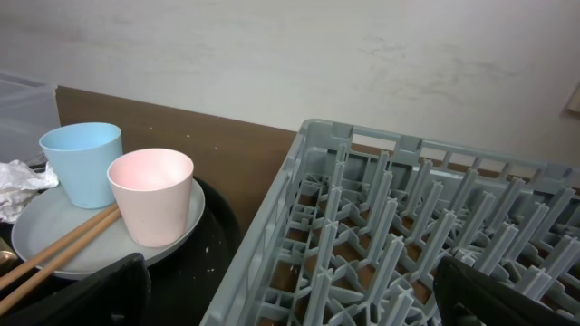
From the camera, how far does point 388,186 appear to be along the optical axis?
1.220 feet

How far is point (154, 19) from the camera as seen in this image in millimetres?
604

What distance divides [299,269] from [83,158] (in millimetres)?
252

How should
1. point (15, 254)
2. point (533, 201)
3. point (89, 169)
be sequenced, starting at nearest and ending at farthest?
point (15, 254)
point (89, 169)
point (533, 201)

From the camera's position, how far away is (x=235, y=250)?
313 millimetres

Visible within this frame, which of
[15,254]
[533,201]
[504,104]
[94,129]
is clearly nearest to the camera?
[15,254]

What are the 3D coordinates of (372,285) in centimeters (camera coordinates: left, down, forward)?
(-7.5, 11.0, 26.1)

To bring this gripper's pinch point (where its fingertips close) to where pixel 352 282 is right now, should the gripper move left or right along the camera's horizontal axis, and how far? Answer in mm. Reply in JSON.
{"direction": "right", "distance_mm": 63}

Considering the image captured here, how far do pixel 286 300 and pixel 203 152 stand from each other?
32.4 centimetres

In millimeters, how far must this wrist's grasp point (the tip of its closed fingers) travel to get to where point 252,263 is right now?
117

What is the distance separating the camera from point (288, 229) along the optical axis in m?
0.34

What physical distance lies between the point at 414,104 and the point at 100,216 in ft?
1.75

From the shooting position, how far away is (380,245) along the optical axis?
30.6 centimetres

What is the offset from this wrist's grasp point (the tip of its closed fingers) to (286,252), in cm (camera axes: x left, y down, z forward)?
(0.0, 6.1, 21.7)

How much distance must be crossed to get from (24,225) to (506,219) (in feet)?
1.81

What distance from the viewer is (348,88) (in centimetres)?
57.4

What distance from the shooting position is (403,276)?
0.29 m

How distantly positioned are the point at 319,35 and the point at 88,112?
0.50 meters

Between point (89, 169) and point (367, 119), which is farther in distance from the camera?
point (367, 119)

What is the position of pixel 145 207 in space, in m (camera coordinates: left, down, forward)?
(0.126, 0.040, 0.259)

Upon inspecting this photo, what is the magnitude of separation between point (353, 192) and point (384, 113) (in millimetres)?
228

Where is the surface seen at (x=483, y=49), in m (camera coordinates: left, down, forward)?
(-0.331, -0.191, 0.492)

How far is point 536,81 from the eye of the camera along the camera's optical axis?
0.49 meters

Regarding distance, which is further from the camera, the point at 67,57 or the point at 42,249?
the point at 67,57

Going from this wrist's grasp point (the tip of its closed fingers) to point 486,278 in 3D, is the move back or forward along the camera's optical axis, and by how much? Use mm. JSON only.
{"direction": "back", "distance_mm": 20}

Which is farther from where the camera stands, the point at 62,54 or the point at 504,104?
the point at 62,54

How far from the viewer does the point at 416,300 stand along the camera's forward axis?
0.908ft
